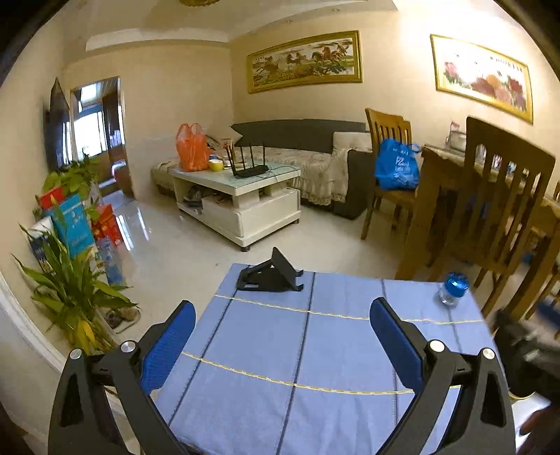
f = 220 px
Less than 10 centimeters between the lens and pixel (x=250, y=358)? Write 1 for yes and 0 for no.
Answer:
0
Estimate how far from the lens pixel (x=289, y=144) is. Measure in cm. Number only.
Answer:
249.4
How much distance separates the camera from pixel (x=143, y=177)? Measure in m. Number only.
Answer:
2.545
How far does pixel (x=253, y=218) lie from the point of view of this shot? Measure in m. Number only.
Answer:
1.394
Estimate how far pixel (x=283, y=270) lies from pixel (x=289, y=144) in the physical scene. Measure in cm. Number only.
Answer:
241.2
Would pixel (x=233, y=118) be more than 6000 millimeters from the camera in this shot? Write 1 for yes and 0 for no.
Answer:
0
